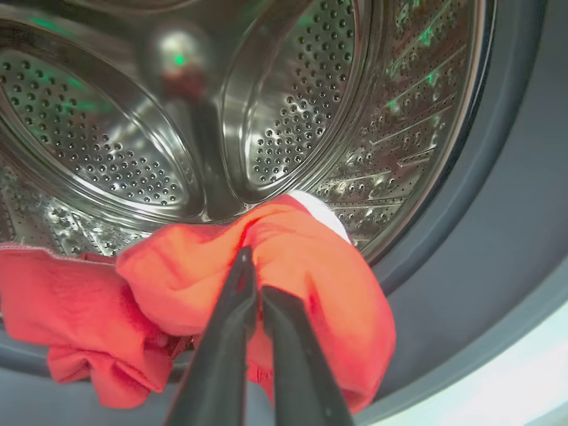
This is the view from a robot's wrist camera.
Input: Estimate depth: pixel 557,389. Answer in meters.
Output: 0.16 meters
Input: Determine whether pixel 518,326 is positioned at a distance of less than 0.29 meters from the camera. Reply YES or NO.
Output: YES
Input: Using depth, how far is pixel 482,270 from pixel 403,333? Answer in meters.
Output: 0.06 meters
